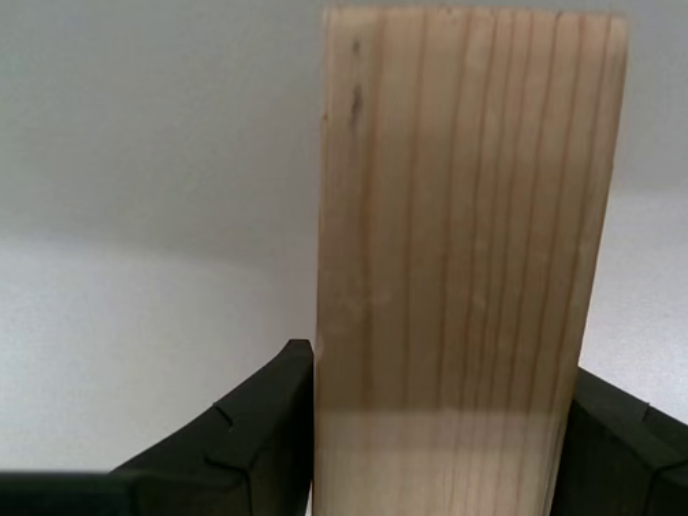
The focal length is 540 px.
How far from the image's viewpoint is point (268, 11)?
0.392ft

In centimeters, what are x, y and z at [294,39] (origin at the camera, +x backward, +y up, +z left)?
(-12.1, 4.9, 1.1)

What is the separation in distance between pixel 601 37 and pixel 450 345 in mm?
43

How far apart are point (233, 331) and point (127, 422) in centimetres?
4.1

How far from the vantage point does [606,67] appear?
0.06 meters

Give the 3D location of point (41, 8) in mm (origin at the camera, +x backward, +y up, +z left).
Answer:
(-120, 54, 66)

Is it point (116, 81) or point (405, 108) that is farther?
point (116, 81)

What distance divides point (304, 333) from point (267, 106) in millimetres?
57

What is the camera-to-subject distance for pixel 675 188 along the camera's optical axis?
0.430ft

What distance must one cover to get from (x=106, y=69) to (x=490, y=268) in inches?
3.99

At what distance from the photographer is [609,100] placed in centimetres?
6.5

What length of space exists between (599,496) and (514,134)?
0.05m

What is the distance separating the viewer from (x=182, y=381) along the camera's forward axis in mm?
145

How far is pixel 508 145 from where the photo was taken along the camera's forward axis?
66 millimetres

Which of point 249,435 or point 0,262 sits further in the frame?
point 0,262

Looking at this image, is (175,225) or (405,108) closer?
(405,108)

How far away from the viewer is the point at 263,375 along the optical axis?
3.33 inches

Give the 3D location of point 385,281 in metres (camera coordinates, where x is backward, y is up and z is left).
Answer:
(-0.071, -0.003, -0.005)

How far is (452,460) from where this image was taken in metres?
0.08

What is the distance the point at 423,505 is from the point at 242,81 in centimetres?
9.6

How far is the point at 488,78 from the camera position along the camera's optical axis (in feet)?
0.21
